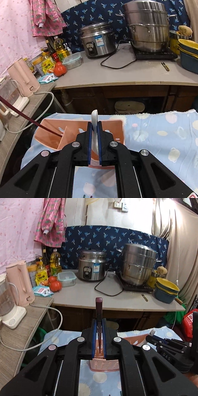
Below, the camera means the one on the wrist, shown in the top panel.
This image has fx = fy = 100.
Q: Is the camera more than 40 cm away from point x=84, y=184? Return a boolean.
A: false
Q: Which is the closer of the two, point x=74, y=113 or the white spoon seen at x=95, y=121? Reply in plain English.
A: Measured from the camera, the closer of point x=74, y=113 and the white spoon seen at x=95, y=121 is the white spoon seen at x=95, y=121.
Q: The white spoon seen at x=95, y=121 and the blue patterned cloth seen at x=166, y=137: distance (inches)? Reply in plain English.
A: The actual distance between the white spoon seen at x=95, y=121 and the blue patterned cloth seen at x=166, y=137 is close to 9 in.
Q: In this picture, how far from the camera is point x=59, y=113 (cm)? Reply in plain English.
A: The depth of point x=59, y=113 is 44 cm.
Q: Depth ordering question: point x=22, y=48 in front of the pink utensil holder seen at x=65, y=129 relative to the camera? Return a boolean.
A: false
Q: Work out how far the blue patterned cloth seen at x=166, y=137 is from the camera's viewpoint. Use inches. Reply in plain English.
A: The camera is separated from the blue patterned cloth seen at x=166, y=137 by 8 in.
